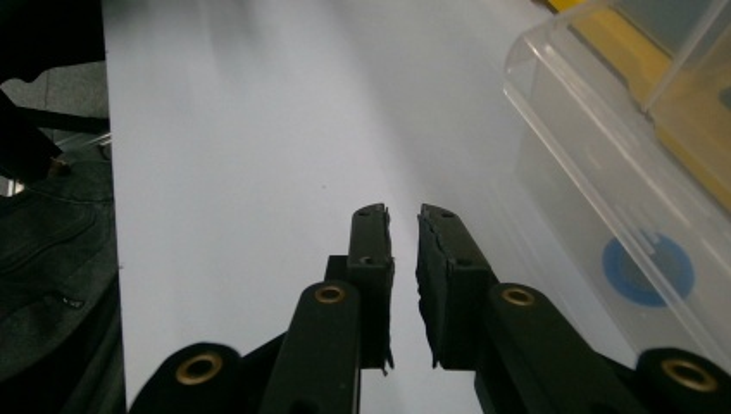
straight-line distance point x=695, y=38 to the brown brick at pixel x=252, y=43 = Not visible
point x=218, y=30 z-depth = 29.8 cm
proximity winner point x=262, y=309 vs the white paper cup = No white paper cup visible
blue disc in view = Yes
